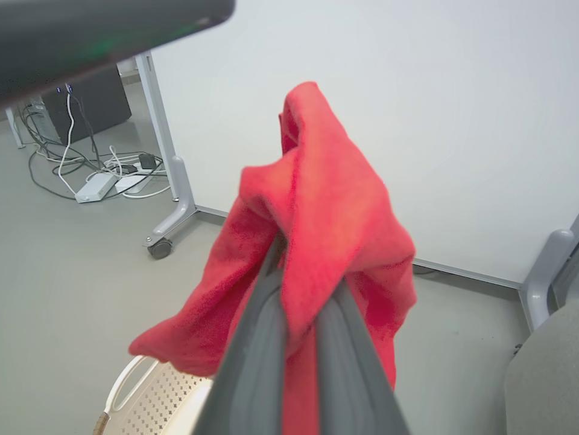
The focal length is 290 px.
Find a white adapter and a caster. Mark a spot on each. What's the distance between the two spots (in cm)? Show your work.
White adapter: at (95, 189), depth ≈ 112.8 cm
Caster: at (159, 249), depth ≈ 83.2 cm
Gap across the image ≈ 44.8 cm
Depth gap = 112.8 - 83.2 = 29.6 cm
Distance = sqrt(gap across the image^2 + depth gap^2) = sqrt(44.8^2 + 29.6^2) = 53.7 cm
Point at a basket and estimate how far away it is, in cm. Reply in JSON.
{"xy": [159, 408], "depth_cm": 47.3}
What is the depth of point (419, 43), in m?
0.490
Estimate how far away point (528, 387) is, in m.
0.370
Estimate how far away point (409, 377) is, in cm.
57.1
